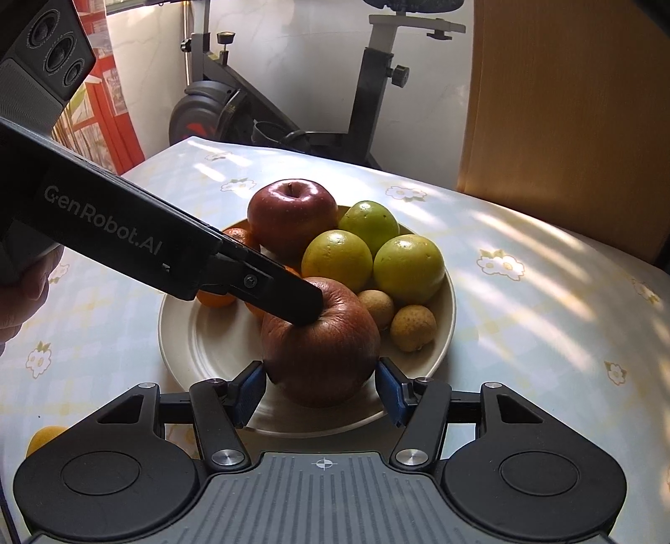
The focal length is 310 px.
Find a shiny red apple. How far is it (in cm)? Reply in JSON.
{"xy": [319, 363], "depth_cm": 11.5}
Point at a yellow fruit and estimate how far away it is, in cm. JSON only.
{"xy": [338, 255], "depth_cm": 19.0}
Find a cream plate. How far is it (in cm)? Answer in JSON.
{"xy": [203, 342], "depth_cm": 20.2}
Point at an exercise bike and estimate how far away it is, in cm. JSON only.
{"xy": [222, 106], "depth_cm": 81.6}
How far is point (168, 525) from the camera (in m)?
0.038
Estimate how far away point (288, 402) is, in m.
0.168
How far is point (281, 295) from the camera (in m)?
0.116
